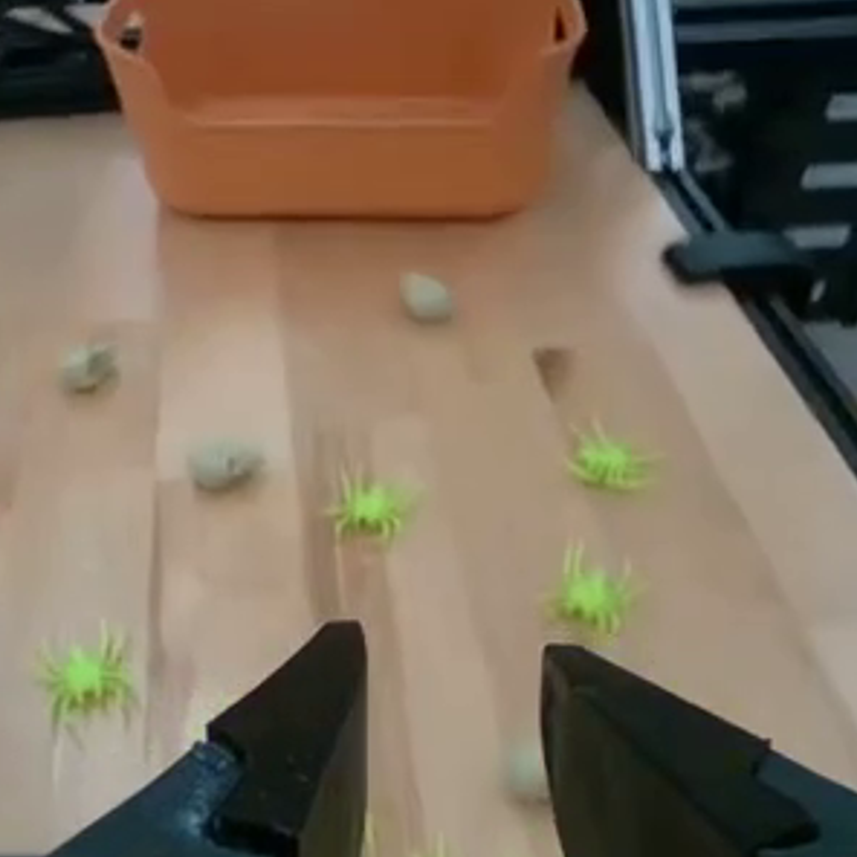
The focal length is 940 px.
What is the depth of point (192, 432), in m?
0.334
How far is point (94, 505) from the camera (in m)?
0.310
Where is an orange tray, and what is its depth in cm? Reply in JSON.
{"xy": [267, 85], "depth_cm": 50.6}
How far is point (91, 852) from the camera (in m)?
0.057
